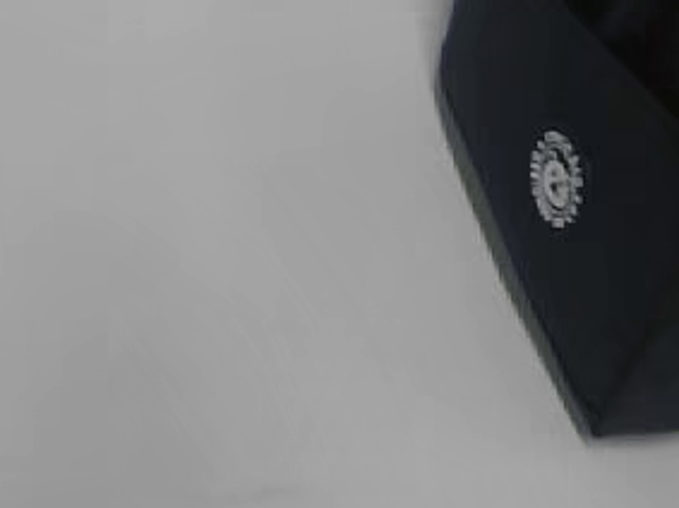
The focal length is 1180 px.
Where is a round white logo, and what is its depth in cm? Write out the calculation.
Pixel: (557, 176)
Opposite edges: (557, 132), (557, 228)
Span in the image = 228 - 132 = 96 px
Actual span ≈ 3.2 cm
Distance = focal length × actual span / span in the image = 1180 × 3.2 / 96 = 39.3 cm
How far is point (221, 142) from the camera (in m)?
0.511
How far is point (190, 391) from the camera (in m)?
0.411
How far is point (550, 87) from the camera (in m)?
0.391
